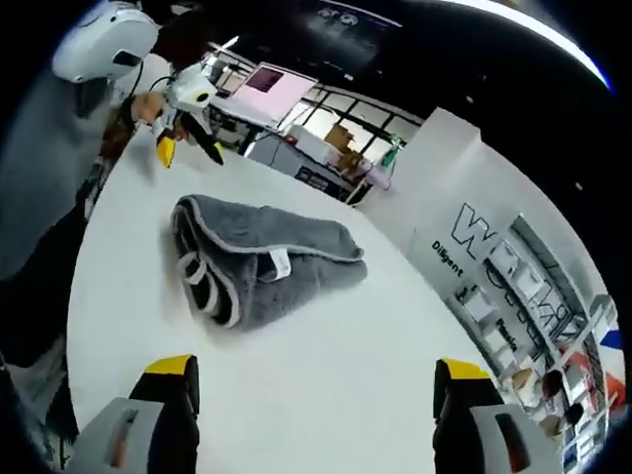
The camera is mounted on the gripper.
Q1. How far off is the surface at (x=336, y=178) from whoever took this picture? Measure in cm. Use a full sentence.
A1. From the viewpoint of this photo, the surface at (x=336, y=178) is 248.8 cm away.

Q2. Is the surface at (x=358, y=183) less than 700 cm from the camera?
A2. yes

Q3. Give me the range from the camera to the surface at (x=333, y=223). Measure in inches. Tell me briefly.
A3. The surface at (x=333, y=223) is at a depth of 17.2 in.

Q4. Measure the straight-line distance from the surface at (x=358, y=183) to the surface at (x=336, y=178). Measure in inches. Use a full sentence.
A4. The actual distance between the surface at (x=358, y=183) and the surface at (x=336, y=178) is close to 15.0 in.

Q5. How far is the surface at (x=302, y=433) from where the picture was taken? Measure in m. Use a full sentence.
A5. From the lens, the surface at (x=302, y=433) is about 0.121 m away.

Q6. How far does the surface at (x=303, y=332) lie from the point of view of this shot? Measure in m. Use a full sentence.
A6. Along the camera's viewing axis, the surface at (x=303, y=332) is 0.225 m out.

